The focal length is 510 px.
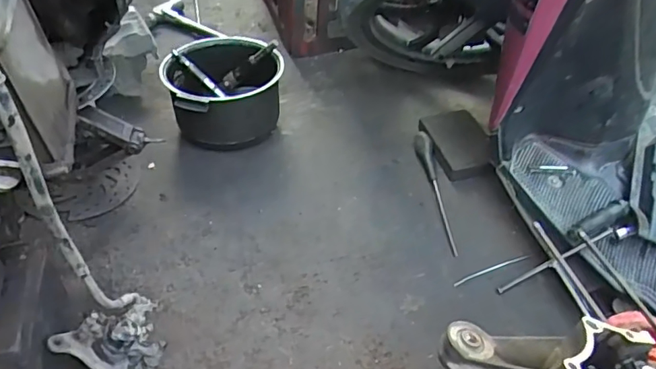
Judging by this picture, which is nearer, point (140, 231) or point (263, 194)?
point (140, 231)

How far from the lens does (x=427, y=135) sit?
3.583 feet

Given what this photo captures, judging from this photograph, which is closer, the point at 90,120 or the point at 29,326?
the point at 29,326

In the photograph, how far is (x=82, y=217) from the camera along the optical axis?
35.51 inches

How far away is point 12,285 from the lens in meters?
0.624

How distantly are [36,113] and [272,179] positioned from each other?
1.809 ft

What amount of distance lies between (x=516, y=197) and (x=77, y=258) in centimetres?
70.1

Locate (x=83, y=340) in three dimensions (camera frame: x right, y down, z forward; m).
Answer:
(-0.321, 0.204, 0.669)

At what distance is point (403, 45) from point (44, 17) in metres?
0.788

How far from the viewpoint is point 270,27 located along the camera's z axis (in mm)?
1440

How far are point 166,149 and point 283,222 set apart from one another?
11.91 inches

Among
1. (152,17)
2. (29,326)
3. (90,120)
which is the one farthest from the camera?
(152,17)

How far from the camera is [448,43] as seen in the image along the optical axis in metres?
1.012

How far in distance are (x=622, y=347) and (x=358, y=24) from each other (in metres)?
0.845

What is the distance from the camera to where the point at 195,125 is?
97.7 cm

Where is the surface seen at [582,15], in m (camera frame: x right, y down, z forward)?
(0.324, -0.214, 0.648)

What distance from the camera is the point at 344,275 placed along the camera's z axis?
0.858 m

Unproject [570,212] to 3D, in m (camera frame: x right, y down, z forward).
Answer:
(0.406, 0.047, 0.856)

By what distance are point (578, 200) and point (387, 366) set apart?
1.437ft

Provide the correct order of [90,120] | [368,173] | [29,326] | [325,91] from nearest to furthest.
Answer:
[29,326]
[90,120]
[368,173]
[325,91]

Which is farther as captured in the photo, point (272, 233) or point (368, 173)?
point (368, 173)

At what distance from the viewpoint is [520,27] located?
68.5 cm

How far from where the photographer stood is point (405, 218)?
0.958 meters
